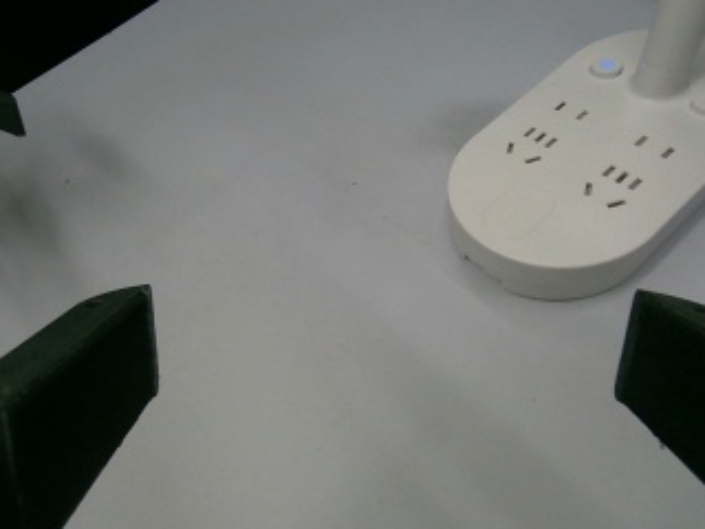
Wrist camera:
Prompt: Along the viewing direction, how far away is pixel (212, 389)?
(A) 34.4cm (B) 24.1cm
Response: B

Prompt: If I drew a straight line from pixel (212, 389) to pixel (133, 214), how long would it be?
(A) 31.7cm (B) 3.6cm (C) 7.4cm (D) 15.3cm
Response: D

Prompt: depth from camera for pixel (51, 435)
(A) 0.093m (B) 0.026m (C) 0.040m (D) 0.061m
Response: D

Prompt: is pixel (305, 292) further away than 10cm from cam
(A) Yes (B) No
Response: A

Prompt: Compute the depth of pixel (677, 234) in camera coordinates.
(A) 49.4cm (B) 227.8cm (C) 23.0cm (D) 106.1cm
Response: C

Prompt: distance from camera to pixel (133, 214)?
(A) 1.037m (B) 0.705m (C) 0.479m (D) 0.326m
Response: D

